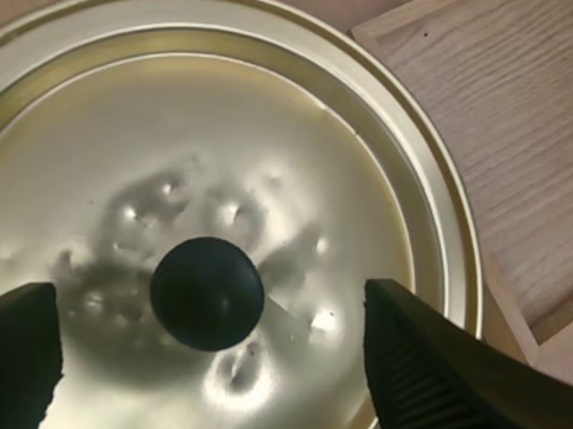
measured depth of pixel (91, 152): 0.145 meters
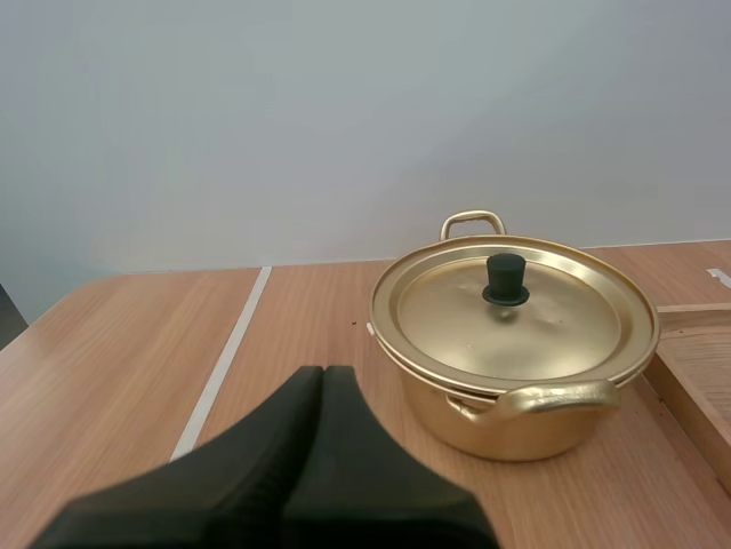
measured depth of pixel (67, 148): 0.439 meters
